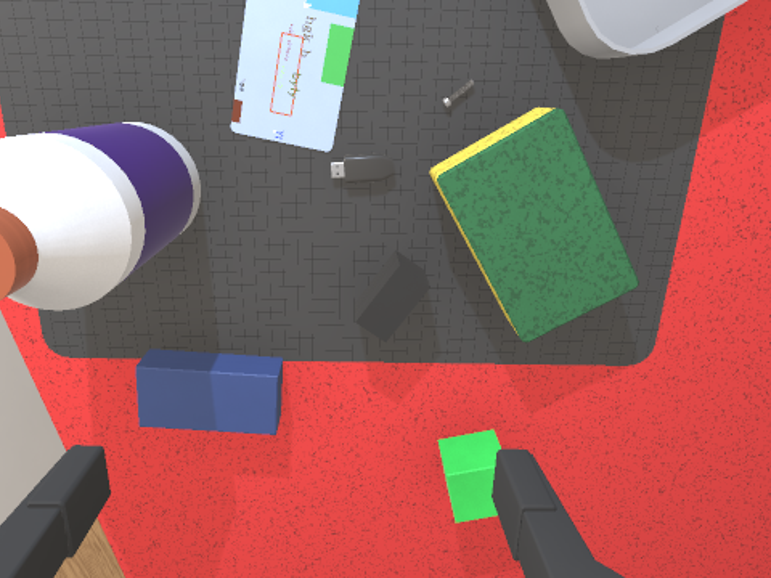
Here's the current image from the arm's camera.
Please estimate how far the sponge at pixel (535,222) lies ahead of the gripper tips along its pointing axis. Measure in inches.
5.9 inches.

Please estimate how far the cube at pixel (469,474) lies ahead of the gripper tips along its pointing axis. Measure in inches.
5.9 inches.

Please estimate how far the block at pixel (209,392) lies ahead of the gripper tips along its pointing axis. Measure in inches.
6.3 inches.

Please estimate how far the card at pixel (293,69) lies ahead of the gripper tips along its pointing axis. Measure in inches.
7.2 inches.

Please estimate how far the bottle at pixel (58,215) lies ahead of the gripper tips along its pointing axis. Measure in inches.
2.6 inches.

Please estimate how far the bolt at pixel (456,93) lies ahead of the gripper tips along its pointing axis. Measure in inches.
7.1 inches.

